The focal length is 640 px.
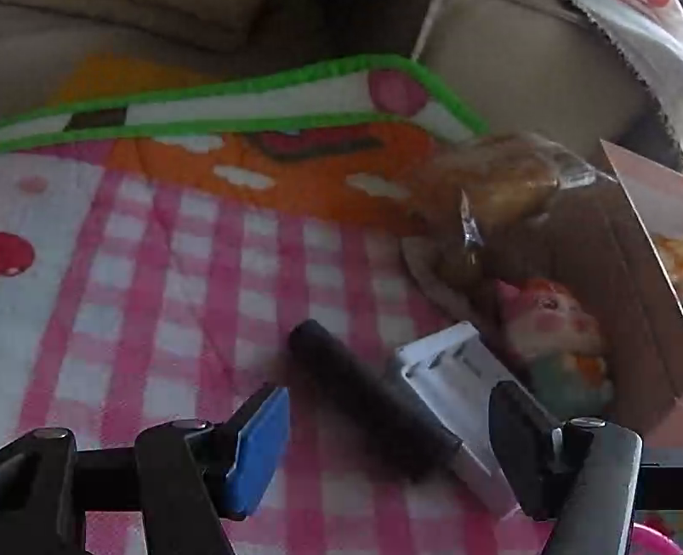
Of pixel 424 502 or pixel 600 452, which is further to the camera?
pixel 424 502

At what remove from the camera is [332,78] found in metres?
0.414

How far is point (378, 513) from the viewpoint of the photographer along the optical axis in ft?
0.672

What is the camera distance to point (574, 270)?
1.085 ft

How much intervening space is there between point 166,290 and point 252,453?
15.4 cm

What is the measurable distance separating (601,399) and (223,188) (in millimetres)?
203

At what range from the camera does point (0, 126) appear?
309 millimetres

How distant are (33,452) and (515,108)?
16.45 inches

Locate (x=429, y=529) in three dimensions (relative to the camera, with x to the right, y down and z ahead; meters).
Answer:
(0.029, 0.087, 0.205)

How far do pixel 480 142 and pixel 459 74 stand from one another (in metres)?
0.112

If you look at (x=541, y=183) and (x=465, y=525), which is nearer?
(x=465, y=525)

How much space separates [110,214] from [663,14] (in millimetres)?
496

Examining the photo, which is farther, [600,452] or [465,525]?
[465,525]

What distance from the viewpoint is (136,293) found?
0.792ft

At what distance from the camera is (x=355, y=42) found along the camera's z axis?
1.924 feet

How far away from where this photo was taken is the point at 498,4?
0.393m

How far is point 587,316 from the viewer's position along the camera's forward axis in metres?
0.264

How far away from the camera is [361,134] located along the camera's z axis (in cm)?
39.6

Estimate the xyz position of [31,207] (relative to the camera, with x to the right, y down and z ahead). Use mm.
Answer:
(-136, -29, 253)

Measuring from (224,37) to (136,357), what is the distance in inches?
17.49

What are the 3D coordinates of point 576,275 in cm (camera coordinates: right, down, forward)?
(12.6, 0.0, 32.7)

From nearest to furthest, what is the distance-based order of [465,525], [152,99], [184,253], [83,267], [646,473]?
1. [646,473]
2. [465,525]
3. [83,267]
4. [184,253]
5. [152,99]

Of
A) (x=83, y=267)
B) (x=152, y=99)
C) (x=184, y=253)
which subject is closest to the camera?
(x=83, y=267)
